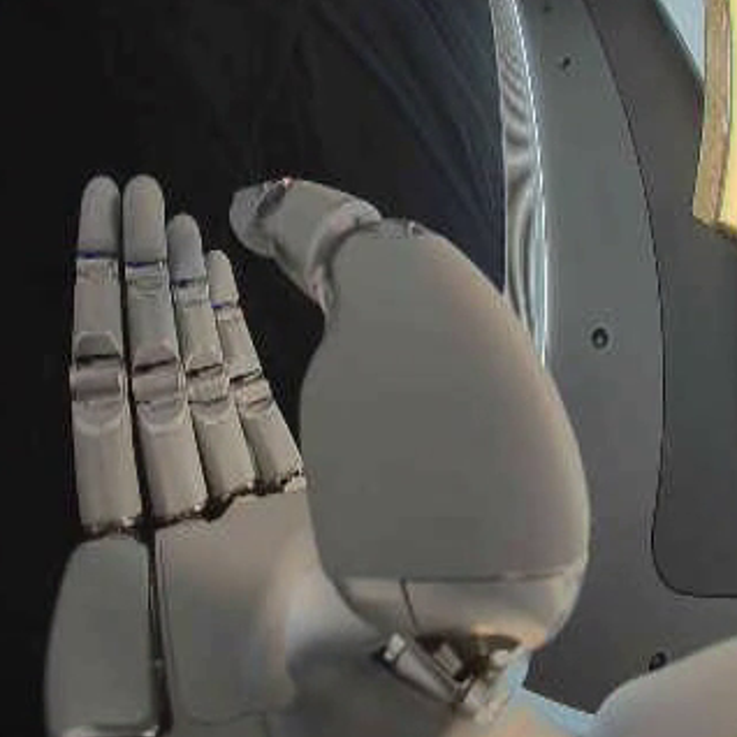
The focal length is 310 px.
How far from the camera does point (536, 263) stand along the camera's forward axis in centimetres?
154.2

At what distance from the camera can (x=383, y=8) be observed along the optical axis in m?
0.814

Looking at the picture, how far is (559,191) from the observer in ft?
4.880

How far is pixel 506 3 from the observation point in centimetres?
155.1

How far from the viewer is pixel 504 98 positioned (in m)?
1.511

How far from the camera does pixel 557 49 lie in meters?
1.409

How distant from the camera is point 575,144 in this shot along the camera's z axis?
4.616ft

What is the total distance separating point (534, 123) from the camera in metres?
1.547

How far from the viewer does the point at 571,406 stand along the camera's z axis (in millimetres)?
1449
